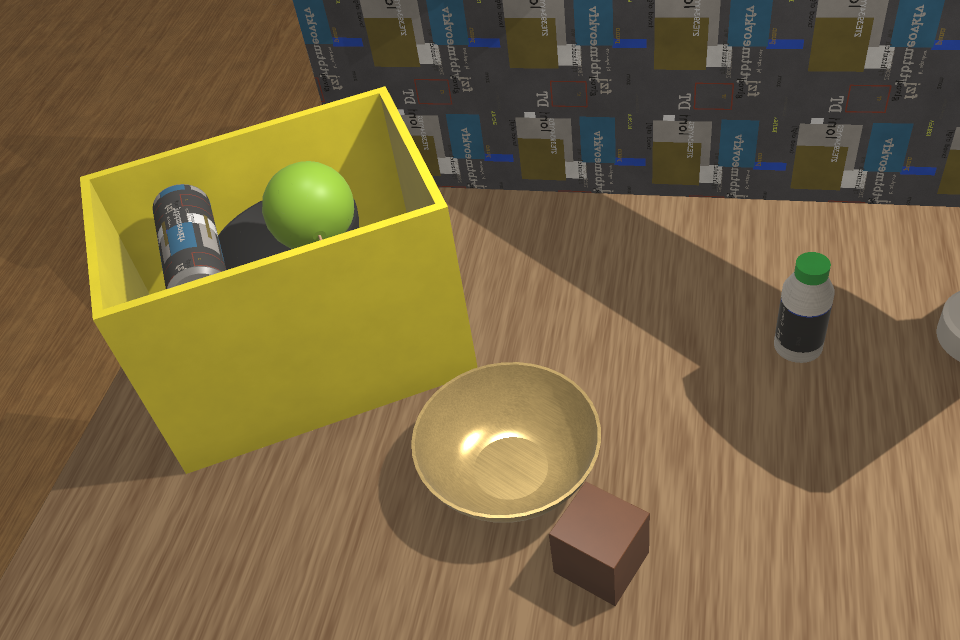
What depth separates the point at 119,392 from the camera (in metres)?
1.017

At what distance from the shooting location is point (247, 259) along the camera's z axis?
955 mm

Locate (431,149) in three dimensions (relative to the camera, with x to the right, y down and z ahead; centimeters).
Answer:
(-7.9, -27.8, 158.4)

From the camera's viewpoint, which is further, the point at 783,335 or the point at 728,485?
the point at 783,335

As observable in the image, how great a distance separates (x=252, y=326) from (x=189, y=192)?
0.159m

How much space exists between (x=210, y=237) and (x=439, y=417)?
0.262 m

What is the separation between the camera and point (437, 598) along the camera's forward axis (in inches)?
32.14

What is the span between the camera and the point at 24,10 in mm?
3545

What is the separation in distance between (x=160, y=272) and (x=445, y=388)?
1.095 feet

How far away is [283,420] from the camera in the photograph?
0.929 metres

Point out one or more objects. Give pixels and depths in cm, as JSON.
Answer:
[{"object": "bottle", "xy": [805, 309], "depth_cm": 88.5}, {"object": "block", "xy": [600, 542], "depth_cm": 76.3}]

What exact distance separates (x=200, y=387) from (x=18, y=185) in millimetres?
2272

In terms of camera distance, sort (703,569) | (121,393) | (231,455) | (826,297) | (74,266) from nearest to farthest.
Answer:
(703,569) → (826,297) → (231,455) → (121,393) → (74,266)

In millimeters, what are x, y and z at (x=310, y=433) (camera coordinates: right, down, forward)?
(-166, 111, 951)

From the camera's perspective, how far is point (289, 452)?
938 mm

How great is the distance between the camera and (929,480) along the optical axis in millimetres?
837

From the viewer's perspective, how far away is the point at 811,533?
81.6cm

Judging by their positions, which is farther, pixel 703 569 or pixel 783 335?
pixel 783 335
